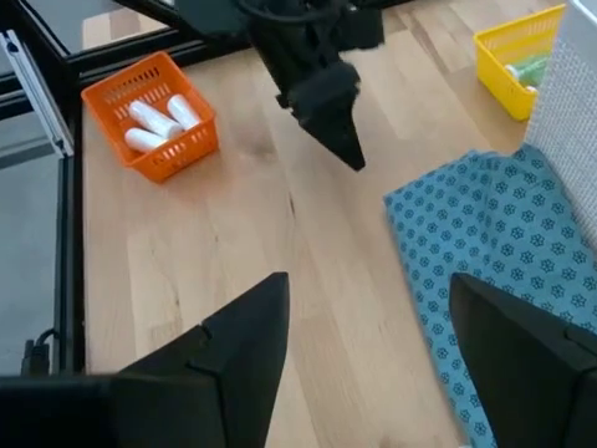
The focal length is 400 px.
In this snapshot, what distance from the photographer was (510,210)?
30.2 centimetres

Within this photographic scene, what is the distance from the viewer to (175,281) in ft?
1.40

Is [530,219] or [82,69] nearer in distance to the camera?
[530,219]

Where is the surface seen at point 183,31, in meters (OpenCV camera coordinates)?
(-0.156, -0.263, 0.564)

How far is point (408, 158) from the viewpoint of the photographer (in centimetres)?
45.2

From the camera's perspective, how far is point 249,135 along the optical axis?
1.678 feet

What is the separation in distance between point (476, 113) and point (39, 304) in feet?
1.85

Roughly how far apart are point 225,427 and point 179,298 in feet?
1.22

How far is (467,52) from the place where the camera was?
522 millimetres

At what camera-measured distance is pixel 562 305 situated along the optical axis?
27.3 cm

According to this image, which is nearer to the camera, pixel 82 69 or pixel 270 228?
pixel 270 228

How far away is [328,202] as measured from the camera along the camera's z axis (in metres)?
0.44

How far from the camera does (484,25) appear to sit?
54.3 cm

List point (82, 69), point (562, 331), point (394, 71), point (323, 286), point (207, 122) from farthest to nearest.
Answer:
point (82, 69) > point (394, 71) > point (207, 122) > point (323, 286) > point (562, 331)

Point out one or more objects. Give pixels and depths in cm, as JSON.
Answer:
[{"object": "orange tray", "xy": [149, 118], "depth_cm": 51.4}]

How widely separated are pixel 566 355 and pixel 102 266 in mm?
467

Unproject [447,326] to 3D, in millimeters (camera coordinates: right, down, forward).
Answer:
(126, 87, 332)

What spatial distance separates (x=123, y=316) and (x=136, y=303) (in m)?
0.02
